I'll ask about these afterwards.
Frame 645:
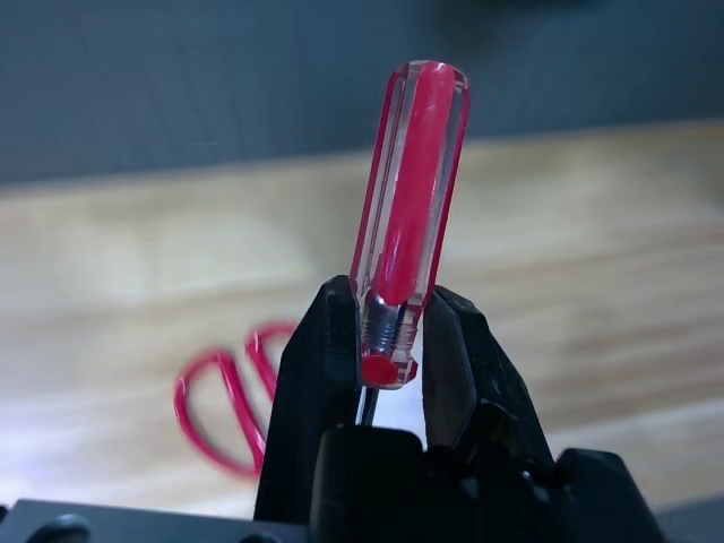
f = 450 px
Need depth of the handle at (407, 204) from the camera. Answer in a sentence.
The picture puts the handle at (407, 204) at a depth of 4.8 in.
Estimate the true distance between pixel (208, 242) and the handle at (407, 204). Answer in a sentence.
In the real scene, pixel (208, 242) and the handle at (407, 204) are separated by 10.2 in, point to point.
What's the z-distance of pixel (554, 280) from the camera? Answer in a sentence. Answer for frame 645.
Measured from the camera, pixel (554, 280) is 13.1 in away.
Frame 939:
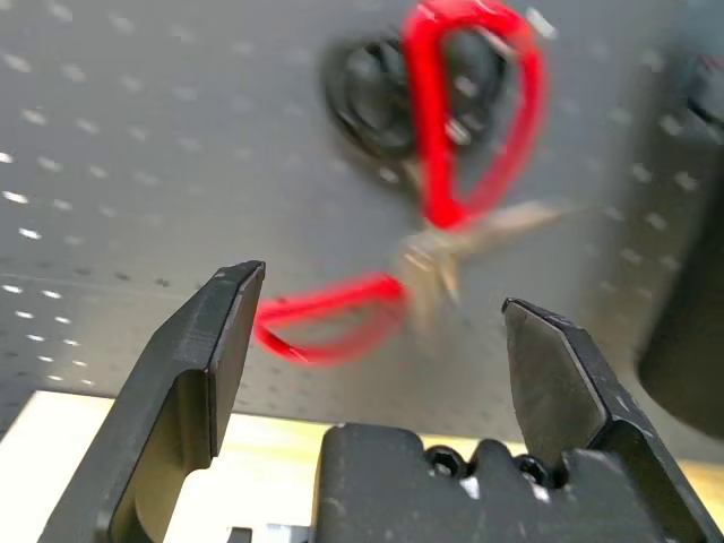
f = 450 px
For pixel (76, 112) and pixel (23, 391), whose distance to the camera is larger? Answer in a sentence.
Measured from the camera, the farther of pixel (76, 112) and pixel (23, 391) is pixel (23, 391).
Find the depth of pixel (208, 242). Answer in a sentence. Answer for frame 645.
The camera is separated from pixel (208, 242) by 13.7 in.
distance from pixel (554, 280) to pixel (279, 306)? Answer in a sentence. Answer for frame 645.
A string stretched from pixel (554, 280) to pixel (279, 306) would measure 8.0 in.
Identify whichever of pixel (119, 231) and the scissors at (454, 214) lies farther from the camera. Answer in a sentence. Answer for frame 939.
Seen from the camera, of pixel (119, 231) and the scissors at (454, 214) the further one is pixel (119, 231).
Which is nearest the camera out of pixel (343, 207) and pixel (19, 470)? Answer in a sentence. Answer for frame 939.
Between pixel (343, 207) and pixel (19, 470), the lens is nearest to pixel (343, 207).
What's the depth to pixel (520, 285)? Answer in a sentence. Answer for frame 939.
Pixel (520, 285) sits 10.2 in from the camera.
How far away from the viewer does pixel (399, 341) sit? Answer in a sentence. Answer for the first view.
Looking through the camera, pixel (399, 341) is about 4.9 in away.
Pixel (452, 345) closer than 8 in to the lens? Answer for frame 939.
No
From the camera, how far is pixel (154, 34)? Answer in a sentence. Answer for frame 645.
Looking through the camera, pixel (154, 34) is about 9.3 in away.
